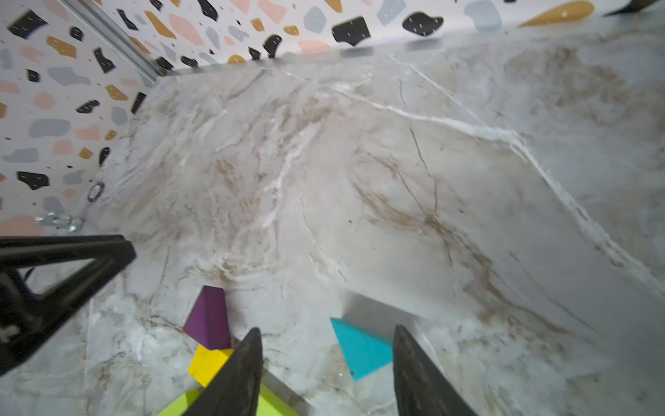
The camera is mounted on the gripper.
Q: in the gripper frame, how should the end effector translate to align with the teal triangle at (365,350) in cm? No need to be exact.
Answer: right: 3 / down: 7
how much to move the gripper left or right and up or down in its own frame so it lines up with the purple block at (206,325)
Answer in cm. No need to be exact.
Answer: left: 11 / down: 10
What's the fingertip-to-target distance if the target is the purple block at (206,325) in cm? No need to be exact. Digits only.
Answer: 17
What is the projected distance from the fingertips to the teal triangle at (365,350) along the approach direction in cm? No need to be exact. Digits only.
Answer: 4
